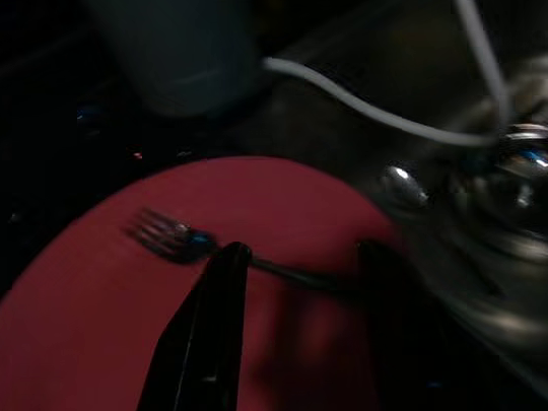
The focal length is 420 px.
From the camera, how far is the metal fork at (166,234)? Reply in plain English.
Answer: I'd say 23.4 centimeters.
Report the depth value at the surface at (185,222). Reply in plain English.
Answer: 23.7 centimeters, roughly.
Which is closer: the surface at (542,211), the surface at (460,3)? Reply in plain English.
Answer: The surface at (460,3) is closest.
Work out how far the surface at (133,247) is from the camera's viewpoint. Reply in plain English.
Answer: Maybe 23.4 centimeters.
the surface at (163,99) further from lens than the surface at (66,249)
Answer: yep
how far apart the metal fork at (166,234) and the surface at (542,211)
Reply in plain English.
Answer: It's about 37.5 centimeters.
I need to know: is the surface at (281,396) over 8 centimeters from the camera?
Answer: yep
